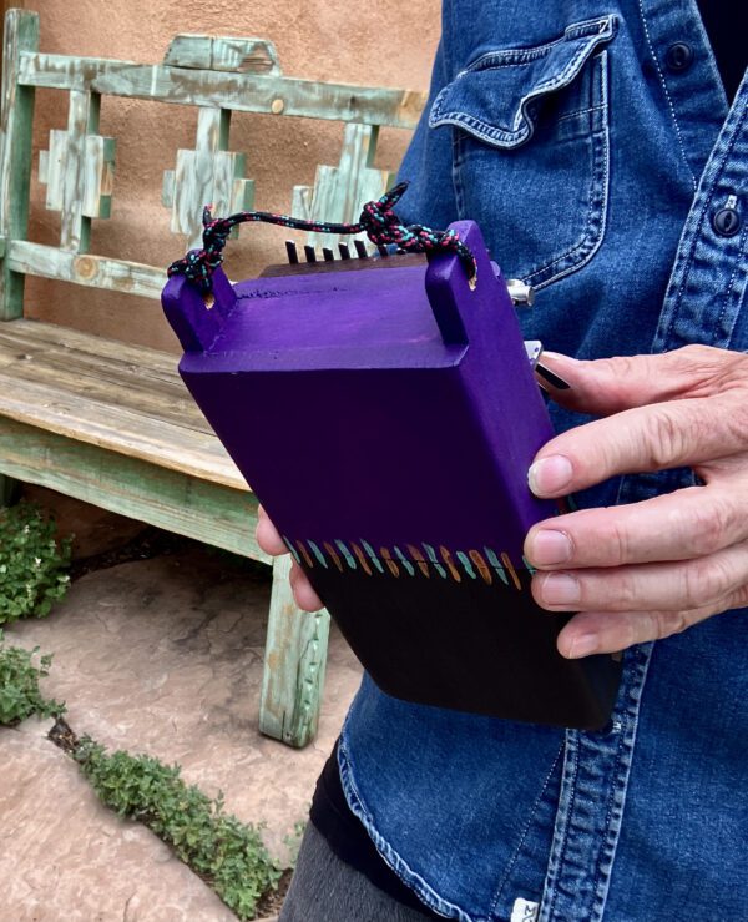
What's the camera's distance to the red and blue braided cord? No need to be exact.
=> 58 cm
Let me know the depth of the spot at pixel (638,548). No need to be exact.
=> 58 cm
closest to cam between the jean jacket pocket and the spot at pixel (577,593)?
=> the spot at pixel (577,593)
